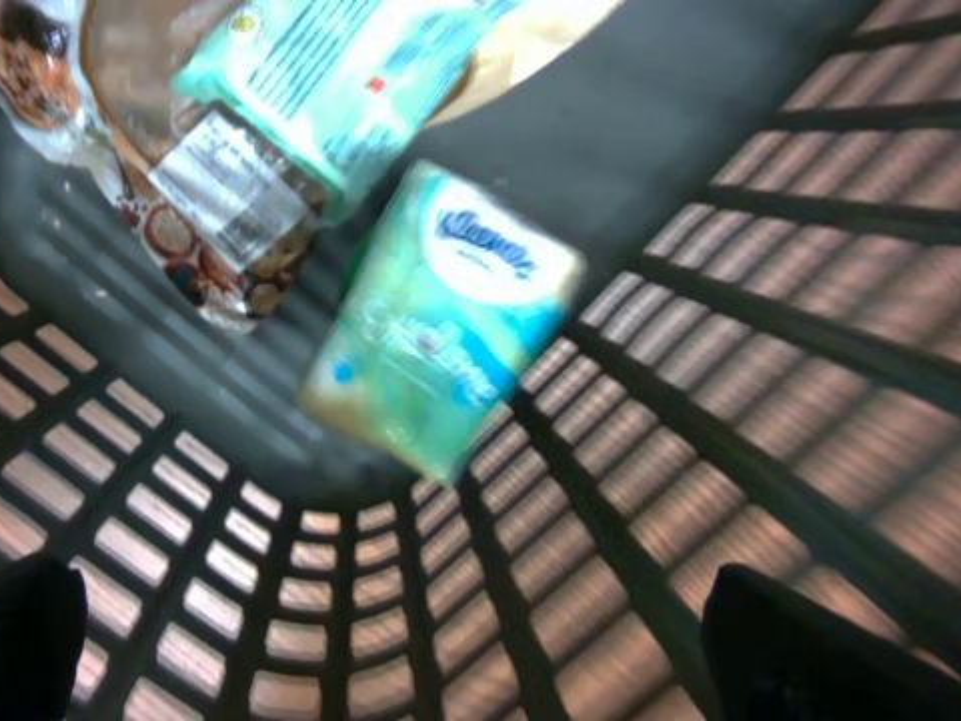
Compute the distance along the gripper's forward axis from the finger tips to the basket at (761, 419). Tell me briefly.
The basket is 6.5 centimeters ahead.
Relative to my fingertips, how far to the side is the basket? Tell me briefly.
9.2 centimeters to the right, approximately.
